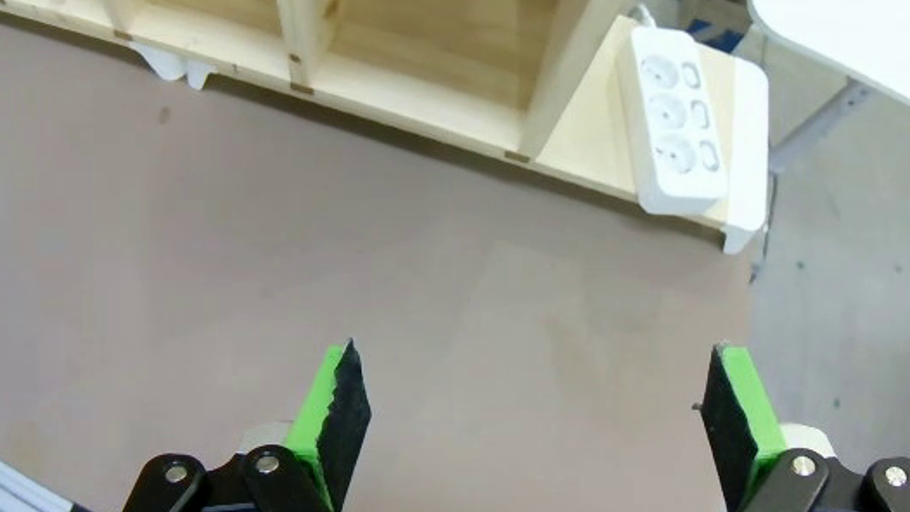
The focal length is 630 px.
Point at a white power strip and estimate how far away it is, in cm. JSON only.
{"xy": [673, 111], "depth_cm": 53.9}
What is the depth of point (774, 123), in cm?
189.1
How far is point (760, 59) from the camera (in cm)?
199.7
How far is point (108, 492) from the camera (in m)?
0.39
